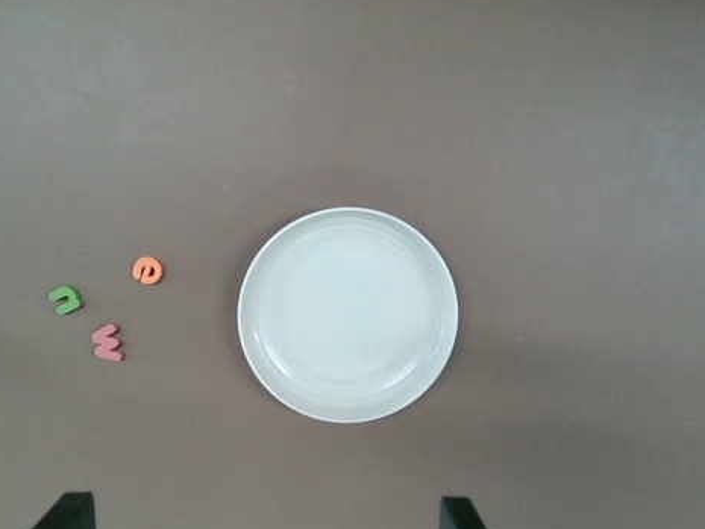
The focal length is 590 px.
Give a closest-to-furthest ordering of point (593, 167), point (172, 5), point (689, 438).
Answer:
point (172, 5)
point (593, 167)
point (689, 438)

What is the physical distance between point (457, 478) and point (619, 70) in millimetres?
405

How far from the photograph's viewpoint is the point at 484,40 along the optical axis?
53.1 centimetres

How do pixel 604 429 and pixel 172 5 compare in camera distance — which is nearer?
pixel 172 5

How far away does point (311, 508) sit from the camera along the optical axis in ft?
1.885

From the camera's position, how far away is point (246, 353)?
52.7 centimetres

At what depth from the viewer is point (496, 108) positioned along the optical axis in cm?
53.8

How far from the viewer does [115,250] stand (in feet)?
1.753

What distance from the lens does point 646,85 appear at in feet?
1.780

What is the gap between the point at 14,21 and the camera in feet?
1.663

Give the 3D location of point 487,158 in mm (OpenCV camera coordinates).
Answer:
(120, -95, 543)

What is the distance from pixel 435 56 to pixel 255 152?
18.0cm

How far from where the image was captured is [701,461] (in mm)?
587

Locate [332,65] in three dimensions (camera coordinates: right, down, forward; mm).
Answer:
(-18, -174, 526)

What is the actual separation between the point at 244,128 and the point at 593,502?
0.497 meters

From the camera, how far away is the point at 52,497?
1.838ft

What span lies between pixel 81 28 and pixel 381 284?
1.152 feet

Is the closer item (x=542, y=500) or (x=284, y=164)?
(x=284, y=164)

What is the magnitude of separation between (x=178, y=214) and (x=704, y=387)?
0.527m

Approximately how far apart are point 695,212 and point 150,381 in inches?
20.95

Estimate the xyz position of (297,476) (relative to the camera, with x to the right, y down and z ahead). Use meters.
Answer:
(-0.054, 0.211, 0.570)

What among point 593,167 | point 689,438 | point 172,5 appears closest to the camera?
point 172,5
